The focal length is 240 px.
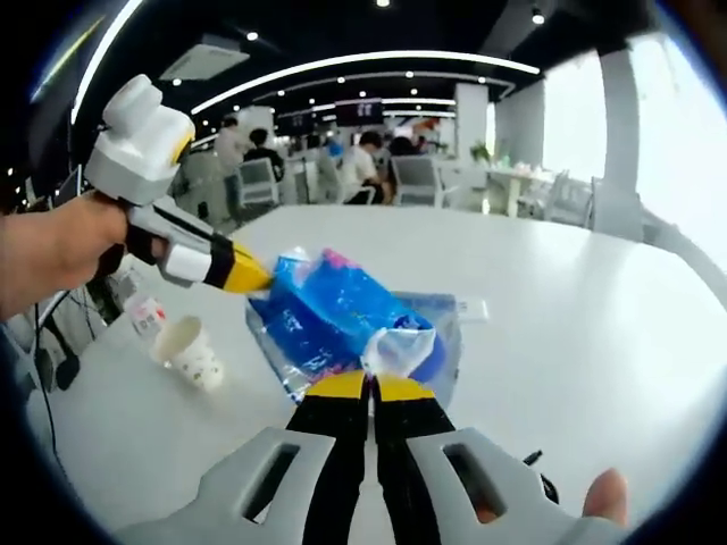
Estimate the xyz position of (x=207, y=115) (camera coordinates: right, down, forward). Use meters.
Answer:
(-3.831, -3.620, 3.905)

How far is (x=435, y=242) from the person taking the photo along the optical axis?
1.955 feet

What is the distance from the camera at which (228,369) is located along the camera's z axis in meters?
0.26

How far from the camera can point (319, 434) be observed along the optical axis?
62 millimetres

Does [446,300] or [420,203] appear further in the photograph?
[420,203]

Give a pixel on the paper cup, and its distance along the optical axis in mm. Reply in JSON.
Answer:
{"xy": [190, 352], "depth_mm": 197}

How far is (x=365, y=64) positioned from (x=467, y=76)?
2.05 meters

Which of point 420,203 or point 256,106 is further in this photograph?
point 256,106

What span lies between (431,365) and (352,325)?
0.509 ft

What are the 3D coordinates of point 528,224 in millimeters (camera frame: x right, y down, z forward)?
(583, -157, 730)

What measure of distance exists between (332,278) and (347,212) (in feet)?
2.28

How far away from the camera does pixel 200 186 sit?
403.6 centimetres

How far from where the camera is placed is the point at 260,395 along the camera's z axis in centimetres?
23.3

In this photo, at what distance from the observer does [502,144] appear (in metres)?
4.63

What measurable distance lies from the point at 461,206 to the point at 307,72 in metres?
4.14

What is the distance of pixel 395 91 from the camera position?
15.350 ft

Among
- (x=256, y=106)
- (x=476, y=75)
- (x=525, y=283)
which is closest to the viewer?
(x=525, y=283)

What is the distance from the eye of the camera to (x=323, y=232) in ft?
2.27
